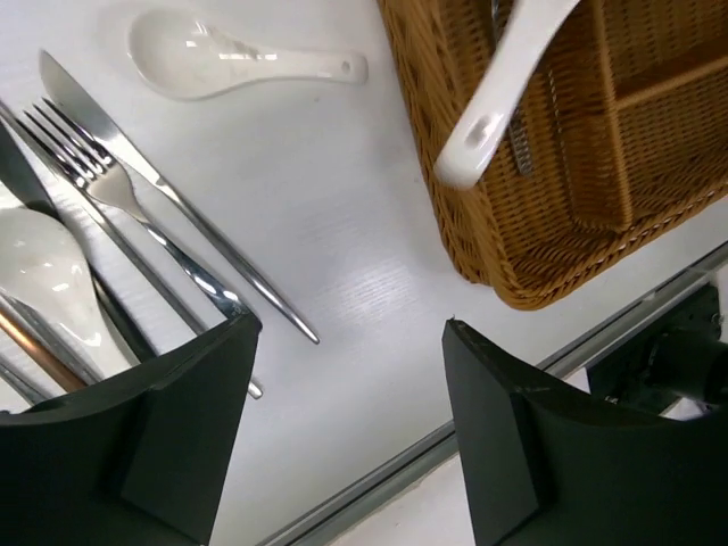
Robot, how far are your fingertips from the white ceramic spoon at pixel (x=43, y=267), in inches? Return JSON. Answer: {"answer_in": 6.7}
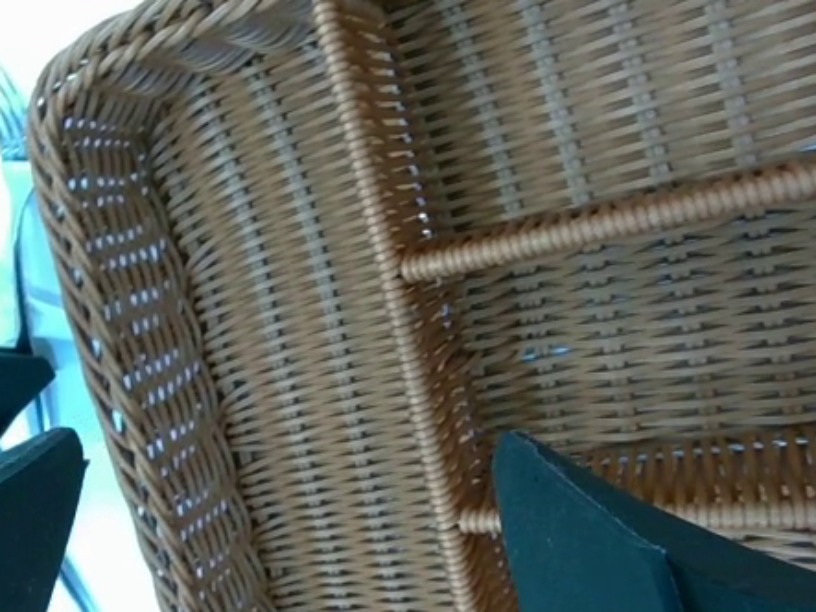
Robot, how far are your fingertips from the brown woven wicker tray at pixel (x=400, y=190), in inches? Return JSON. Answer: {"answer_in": 4.4}
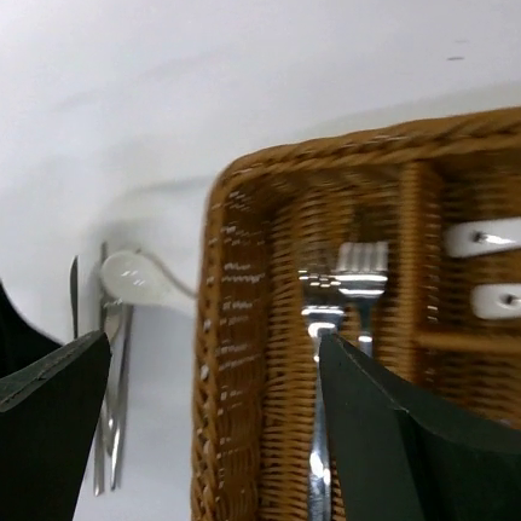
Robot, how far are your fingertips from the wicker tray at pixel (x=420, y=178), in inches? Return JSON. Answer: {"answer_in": 5.6}
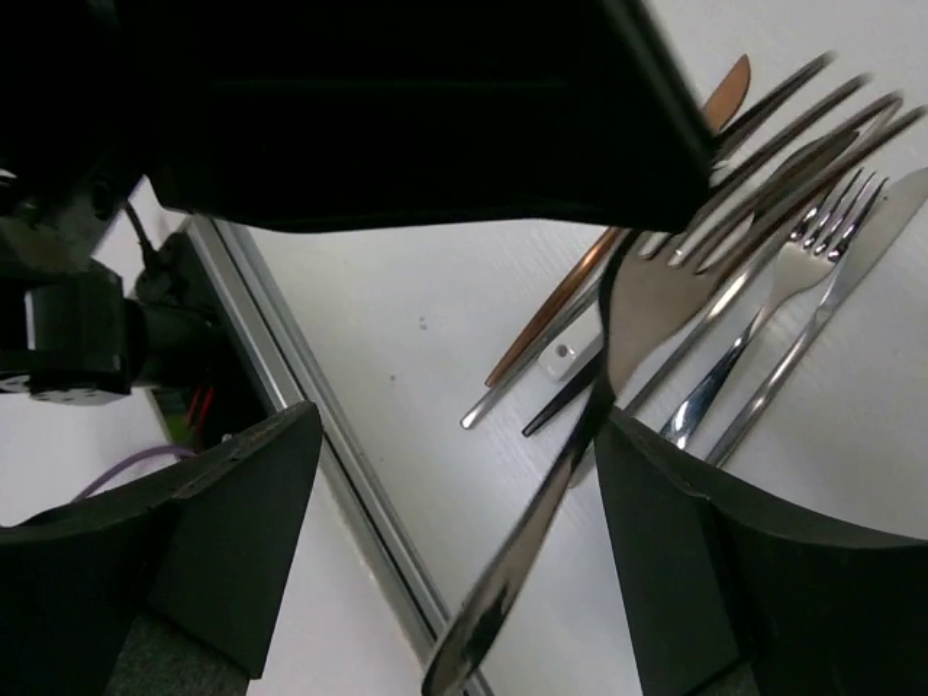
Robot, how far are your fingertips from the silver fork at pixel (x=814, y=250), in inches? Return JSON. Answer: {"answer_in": 7.9}
